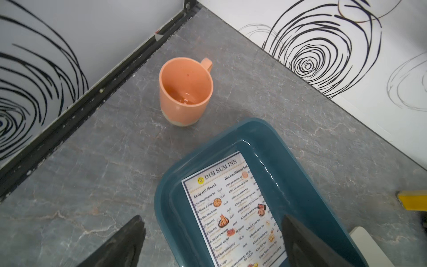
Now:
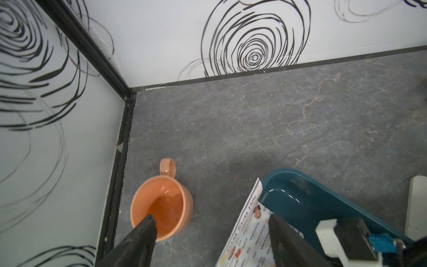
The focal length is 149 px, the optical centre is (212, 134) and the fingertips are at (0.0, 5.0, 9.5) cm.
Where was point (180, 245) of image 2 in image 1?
[168, 137]
